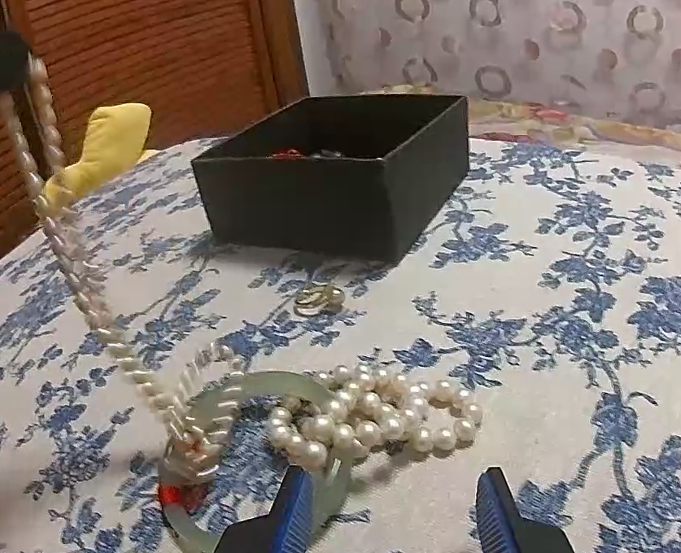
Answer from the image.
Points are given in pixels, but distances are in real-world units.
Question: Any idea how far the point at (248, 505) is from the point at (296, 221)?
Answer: 16.0 cm

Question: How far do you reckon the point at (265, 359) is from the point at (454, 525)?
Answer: 11.0 cm

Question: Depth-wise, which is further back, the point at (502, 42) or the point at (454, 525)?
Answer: the point at (502, 42)

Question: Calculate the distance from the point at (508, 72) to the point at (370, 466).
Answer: 212.1 cm

